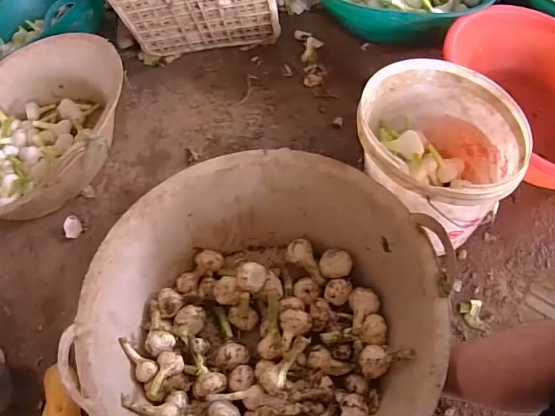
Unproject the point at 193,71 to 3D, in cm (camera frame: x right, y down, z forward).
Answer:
(-20.2, -34.9, 106.8)

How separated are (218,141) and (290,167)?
0.992ft

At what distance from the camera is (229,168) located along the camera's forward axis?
71.4 cm

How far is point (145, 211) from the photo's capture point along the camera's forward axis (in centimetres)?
69.0

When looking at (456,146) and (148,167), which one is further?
(148,167)

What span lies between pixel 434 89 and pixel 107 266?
0.62 meters

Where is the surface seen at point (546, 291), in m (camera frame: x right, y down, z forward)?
(0.517, 0.135, 0.726)

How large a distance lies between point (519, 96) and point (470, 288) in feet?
1.71

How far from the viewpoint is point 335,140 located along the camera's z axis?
0.96 meters

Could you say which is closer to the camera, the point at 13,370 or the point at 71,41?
the point at 13,370

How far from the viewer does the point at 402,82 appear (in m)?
0.71

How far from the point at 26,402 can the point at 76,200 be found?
17.80 inches

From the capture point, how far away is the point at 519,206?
2.689 ft

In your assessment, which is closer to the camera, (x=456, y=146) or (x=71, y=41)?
(x=456, y=146)

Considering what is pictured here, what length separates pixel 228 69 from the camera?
1.07 metres

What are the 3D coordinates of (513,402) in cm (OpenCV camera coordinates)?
(27.8, 20.7, 42.1)

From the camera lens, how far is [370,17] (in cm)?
94.4

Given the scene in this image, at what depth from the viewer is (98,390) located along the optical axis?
0.54 metres

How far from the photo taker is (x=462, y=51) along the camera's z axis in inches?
35.08

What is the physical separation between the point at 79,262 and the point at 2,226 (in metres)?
0.24

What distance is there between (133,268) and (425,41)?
91.6cm
